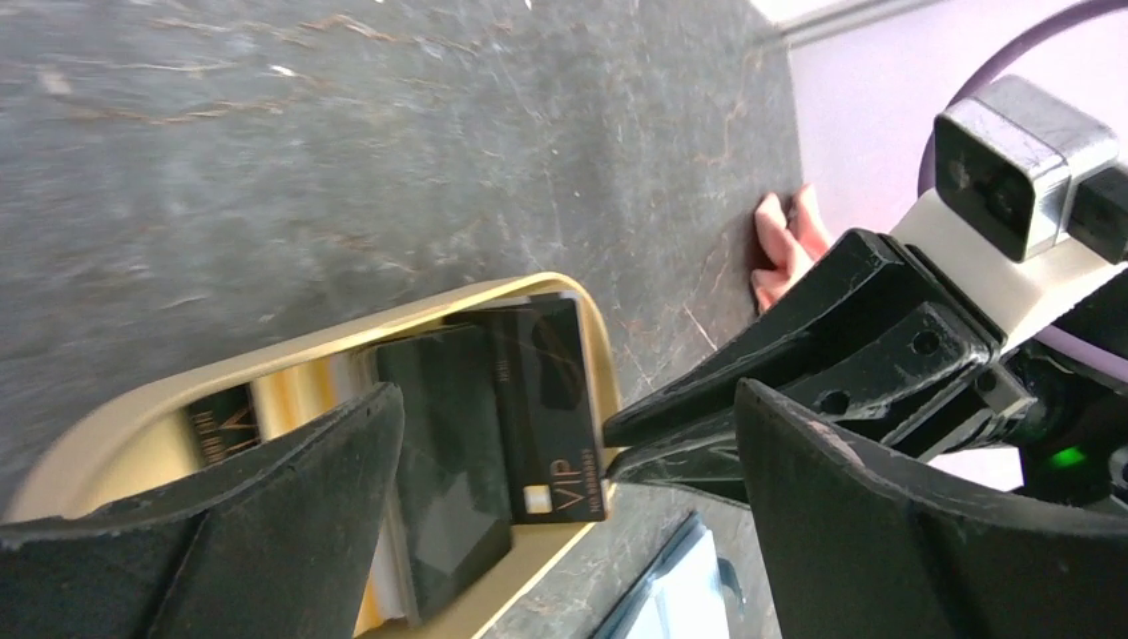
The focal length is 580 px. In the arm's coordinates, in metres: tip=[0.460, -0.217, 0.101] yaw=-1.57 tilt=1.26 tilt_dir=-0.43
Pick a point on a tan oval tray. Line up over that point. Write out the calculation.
Tan oval tray: at (96, 469)
Where the gripper would land: (422, 399)
Offset right in the image ≈ -0.081 m
Offset up in the image ≈ -0.016 m
Image right, in the arm's axes = (cos(yaw), sin(yaw)) = (cos(-1.57), sin(-1.57)) = (0.001, -1.000)
Image up, in the arm's axes = (-sin(yaw), cos(yaw)) = (1.000, 0.001)
Move = offset right × image right + offset up × image up = -0.081 × (0.001, -1.000) + (-0.016) × (1.000, 0.001) = (-0.016, 0.081) m
Goal = tip + move = (0.460, -0.217) + (-0.016, 0.081) = (0.444, -0.136) m
Distance to move = √((-0.016)² + 0.081²) = 0.083 m
Already lined up (within 0.02 m)? 0.083 ≥ 0.02, so no
